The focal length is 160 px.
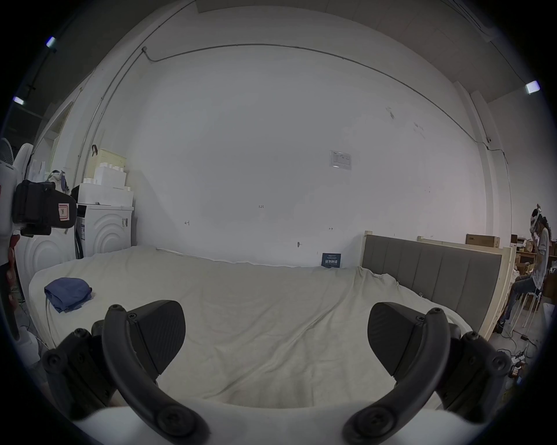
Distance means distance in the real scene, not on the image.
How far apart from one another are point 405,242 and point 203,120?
194.3 centimetres

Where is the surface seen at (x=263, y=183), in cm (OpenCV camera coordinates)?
(-12.9, -32.8, 134.5)

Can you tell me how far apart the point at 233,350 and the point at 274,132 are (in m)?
1.530

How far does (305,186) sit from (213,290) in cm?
107.3

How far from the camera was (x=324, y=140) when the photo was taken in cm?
137.7

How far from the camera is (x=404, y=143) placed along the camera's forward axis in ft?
4.744

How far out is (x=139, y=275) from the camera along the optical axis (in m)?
0.615

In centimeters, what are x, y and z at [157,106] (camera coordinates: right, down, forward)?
(-141.4, -135.7, 124.5)

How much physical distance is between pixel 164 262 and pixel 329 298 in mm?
1011

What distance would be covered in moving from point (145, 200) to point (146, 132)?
0.795 m

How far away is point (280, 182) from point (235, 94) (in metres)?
1.072

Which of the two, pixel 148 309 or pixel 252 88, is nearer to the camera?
pixel 148 309

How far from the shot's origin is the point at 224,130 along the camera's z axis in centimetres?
131.3

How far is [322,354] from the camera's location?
0.351 m

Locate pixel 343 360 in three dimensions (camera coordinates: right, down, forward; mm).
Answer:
(174, 371, 319)

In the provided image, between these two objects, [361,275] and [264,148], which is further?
[264,148]

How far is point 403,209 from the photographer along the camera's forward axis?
4.748 ft

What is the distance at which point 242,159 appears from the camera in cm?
133.0

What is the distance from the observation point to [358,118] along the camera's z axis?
1399 millimetres

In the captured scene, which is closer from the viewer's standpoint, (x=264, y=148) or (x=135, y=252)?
(x=135, y=252)

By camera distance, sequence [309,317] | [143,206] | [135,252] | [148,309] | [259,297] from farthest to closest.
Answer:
[143,206] → [135,252] → [259,297] → [309,317] → [148,309]

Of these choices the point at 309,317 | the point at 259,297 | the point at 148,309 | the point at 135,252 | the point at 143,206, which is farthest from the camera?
the point at 143,206

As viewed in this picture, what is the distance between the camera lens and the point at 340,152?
4.556ft
